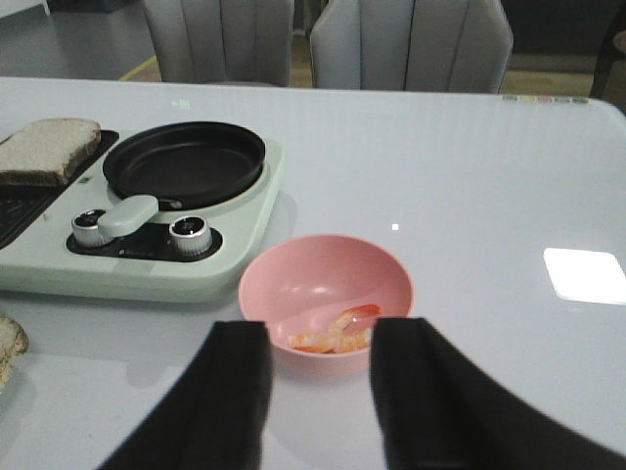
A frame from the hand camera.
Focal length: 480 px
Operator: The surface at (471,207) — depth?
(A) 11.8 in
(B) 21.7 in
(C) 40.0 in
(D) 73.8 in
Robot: (B) 21.7 in
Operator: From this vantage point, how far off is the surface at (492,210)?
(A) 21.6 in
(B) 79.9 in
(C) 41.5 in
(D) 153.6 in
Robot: (A) 21.6 in
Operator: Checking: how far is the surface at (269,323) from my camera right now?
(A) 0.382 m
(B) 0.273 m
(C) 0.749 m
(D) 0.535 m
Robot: (A) 0.382 m
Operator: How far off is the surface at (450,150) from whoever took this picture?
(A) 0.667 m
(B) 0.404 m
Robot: (A) 0.667 m
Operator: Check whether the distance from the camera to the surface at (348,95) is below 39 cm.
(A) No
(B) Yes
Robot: (A) No
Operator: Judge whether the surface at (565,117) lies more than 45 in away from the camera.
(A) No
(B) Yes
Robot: (A) No
